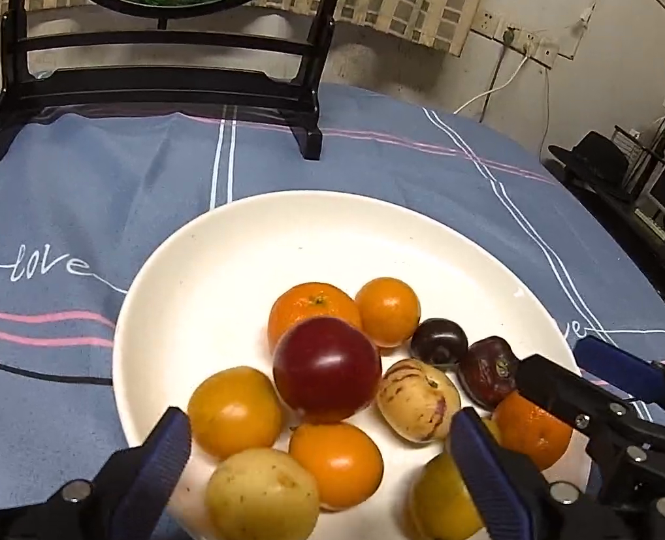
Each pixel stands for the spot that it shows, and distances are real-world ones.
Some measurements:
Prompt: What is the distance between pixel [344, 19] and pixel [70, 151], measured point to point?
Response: Roughly 80.7 cm in a straight line.

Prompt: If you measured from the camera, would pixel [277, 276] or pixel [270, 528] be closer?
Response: Pixel [270, 528] is closest.

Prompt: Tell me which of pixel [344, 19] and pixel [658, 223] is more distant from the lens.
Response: Pixel [658, 223] sits farther back.

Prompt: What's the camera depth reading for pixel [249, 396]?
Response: It's about 13.9 cm away.

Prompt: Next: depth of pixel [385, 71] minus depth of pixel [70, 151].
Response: I'd say 72.7 cm.

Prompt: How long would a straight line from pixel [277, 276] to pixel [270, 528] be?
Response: Estimated: 15.9 cm.

